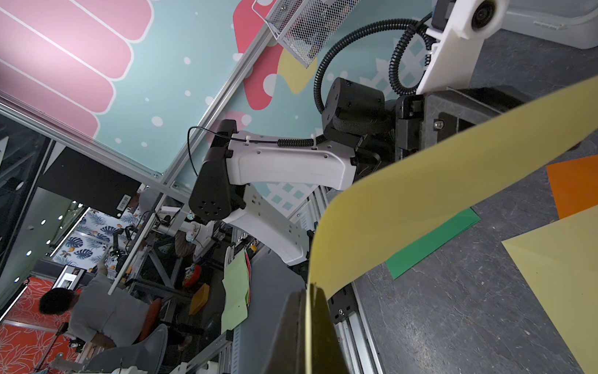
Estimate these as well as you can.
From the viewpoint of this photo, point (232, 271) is 40 in away.
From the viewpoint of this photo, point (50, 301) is 91 in away.
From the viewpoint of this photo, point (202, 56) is 23 in away.
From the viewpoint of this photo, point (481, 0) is 7 in away.
